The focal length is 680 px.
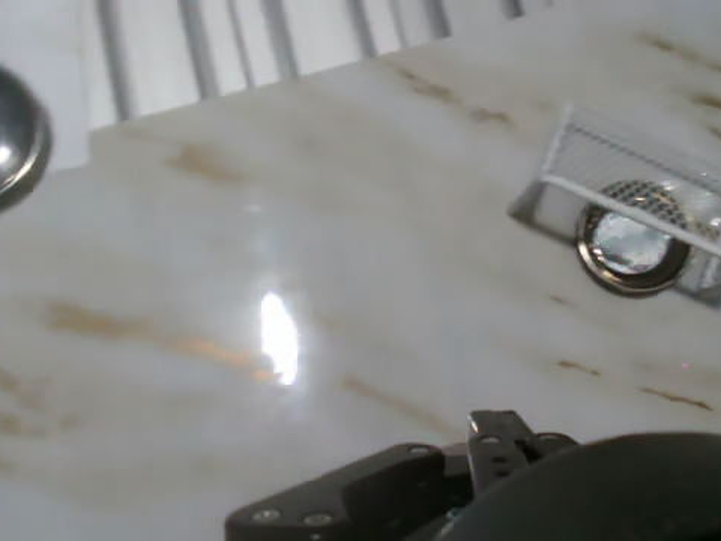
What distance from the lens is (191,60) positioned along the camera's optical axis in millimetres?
385

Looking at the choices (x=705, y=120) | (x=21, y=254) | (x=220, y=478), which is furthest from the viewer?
(x=705, y=120)

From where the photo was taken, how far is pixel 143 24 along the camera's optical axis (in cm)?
38.8

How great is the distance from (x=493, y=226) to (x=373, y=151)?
78 mm

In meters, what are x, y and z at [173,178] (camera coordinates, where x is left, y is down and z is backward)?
(0.100, -0.050, -0.369)

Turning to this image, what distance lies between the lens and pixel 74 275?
0.355m

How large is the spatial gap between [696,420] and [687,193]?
0.124 m

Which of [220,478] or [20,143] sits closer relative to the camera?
[220,478]

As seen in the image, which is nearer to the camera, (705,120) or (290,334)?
(290,334)

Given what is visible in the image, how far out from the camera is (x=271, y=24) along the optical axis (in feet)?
1.285

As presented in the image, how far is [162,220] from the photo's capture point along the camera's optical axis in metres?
0.363

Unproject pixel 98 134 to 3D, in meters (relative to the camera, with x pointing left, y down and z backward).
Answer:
(0.142, -0.073, -0.373)

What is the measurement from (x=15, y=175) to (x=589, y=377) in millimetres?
318

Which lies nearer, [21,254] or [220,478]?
[220,478]

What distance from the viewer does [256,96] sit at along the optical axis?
381 mm

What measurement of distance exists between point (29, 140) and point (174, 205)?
0.272 ft

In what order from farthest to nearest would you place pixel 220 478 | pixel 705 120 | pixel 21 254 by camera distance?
1. pixel 705 120
2. pixel 21 254
3. pixel 220 478

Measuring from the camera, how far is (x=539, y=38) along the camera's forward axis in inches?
15.57

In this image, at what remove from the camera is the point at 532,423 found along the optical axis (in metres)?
0.345

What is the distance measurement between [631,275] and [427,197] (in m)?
0.118

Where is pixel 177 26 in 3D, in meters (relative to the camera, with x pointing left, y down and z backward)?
(0.103, -0.138, -0.389)

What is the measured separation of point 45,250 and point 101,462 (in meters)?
0.112

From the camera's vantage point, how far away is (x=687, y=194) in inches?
14.80
